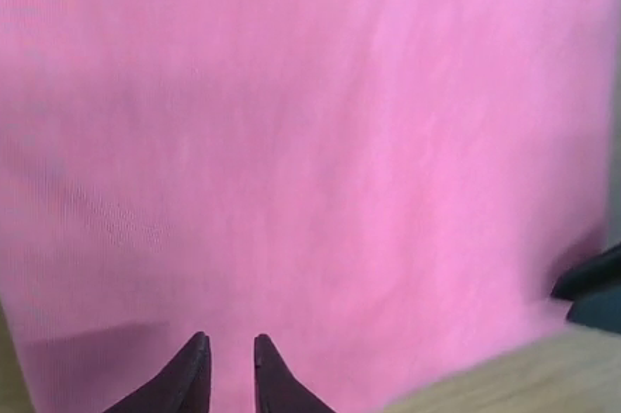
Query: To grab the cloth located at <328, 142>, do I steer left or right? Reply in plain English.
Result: From the hand's current position, the cloth located at <328, 142> is to the right.
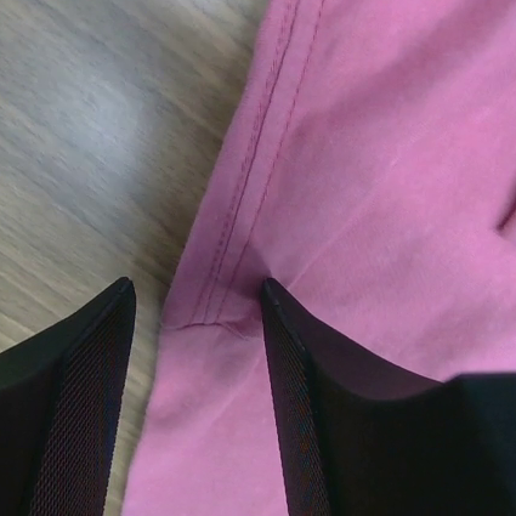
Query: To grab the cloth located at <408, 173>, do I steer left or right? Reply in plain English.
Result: From the hand's current position, the cloth is to the right.
